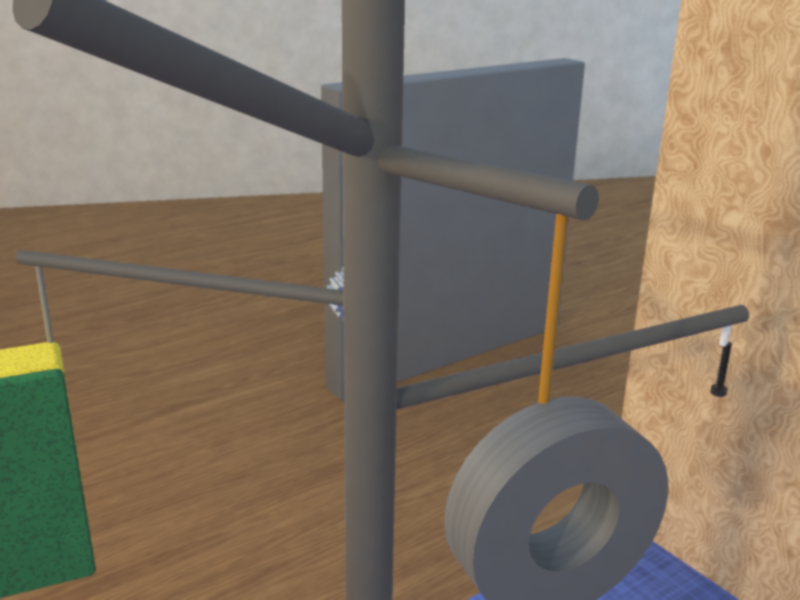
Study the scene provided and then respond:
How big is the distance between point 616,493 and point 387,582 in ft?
0.457

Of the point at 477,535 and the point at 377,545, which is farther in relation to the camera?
the point at 377,545

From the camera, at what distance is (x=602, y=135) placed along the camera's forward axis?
3799mm

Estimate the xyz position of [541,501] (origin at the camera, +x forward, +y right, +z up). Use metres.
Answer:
(0.257, 0.041, -0.059)

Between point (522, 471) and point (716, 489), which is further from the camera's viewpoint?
point (716, 489)

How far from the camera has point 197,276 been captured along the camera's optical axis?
13.32 inches

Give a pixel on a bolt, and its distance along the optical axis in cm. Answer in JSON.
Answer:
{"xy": [722, 371], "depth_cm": 40.8}

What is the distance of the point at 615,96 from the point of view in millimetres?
3739

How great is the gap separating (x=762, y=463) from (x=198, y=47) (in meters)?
0.483

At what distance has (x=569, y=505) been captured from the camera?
1.754 meters

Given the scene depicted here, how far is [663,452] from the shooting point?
2.094ft

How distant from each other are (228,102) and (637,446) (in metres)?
0.154

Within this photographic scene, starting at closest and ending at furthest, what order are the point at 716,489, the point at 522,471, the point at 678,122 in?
1. the point at 522,471
2. the point at 678,122
3. the point at 716,489

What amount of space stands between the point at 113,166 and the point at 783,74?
319.7cm

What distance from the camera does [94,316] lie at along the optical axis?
2.502m

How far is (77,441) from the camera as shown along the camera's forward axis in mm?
1926

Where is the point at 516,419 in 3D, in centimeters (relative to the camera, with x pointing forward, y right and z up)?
(26.3, 3.5, -3.6)

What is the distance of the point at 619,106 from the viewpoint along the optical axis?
376.2cm
